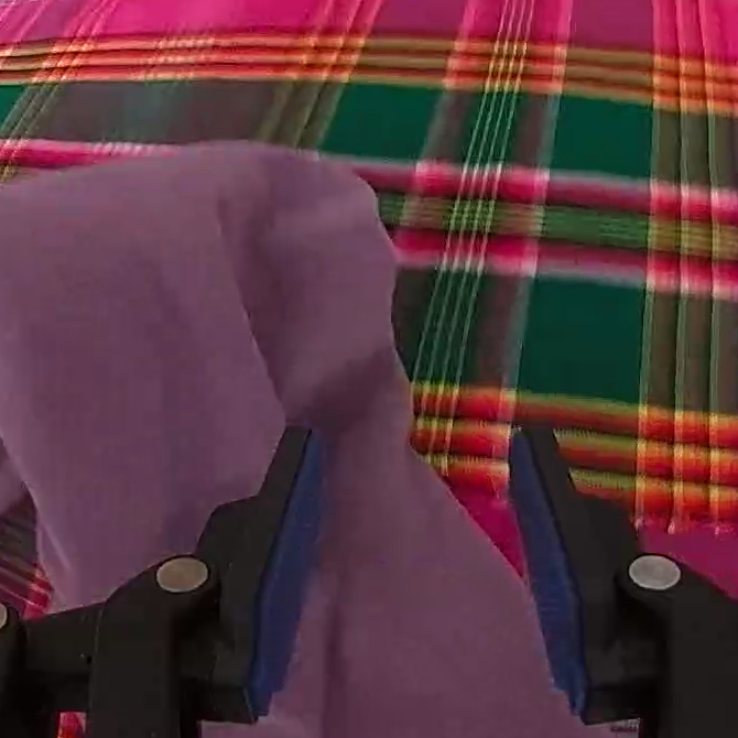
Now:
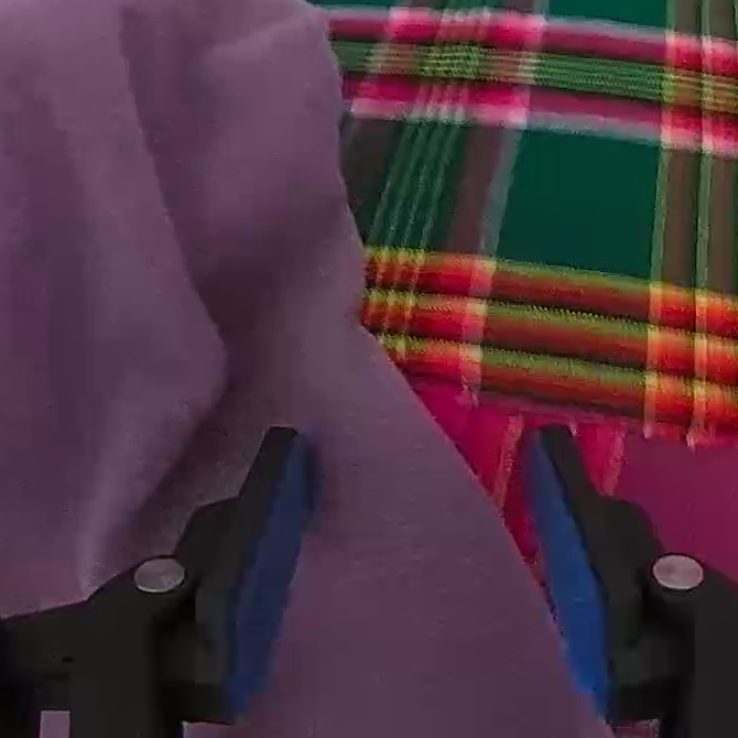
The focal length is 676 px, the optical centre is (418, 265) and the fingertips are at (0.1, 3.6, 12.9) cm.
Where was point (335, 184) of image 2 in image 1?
[387, 336]
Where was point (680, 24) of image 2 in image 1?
[662, 173]
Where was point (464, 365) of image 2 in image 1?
[494, 476]
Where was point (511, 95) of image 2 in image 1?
[523, 246]
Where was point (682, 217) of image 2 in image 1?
[663, 349]
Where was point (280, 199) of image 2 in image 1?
[347, 354]
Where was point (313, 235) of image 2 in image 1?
[373, 380]
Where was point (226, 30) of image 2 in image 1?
[290, 198]
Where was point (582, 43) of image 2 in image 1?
[580, 195]
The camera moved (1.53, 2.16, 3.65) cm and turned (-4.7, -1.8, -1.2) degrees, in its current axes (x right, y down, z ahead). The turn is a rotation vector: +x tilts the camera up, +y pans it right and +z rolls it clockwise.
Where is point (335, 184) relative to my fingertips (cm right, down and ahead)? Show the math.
Same point in image 1: (387, 336)
Lens distortion: small
Without the rotation = (387, 336) rotated by (4.7, 1.8, 1.2) degrees = (407, 280)
Parallax in y = 280 − 184 = 96 px
Pixels from centre = 280 − 265 = 15 px
Depth = (focal length × move down − pixels from centre × move ahead) ÷ parallax = (676 × 2.16 − 15 × 3.65) ÷ 96 = (1460.16 − 54.75) ÷ 96 = 1405.41 ÷ 96 = 14.6 cm
Right of the camera = (x − centre x) × depth ÷ focal length = (335 − 418) × 14.6 ÷ 676 = -1.8 cm
Down from the camera = (y − centre y) × depth ÷ focal length = (184 − 265) × 14.6 ÷ 676 = -1.7 cm
Offset = (right, down, depth) − fingertips = (-1.8, -1.7, 14.6) − (0.1, 3.6, 12.9) = (-1.9, -5.3, 1.7) cm
Would the fingertips close on that exact spot? no
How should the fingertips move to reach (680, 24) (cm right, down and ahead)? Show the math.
Same point in image 1: (662, 173)
Lens distortion: too large to triangulate
Depth by eye ≈ 17.0 cm
Right of the camera ≈ 7.3 cm
Down from the camera ≈ -6.7 cm
Offset = (right, down, depth) − fingertips = (7.3, -6.7, 17.0) − (0.1, 3.6, 12.9) = (7.2, -10.3, 4.1) cm
Would the fingertips close on that exact spot? no
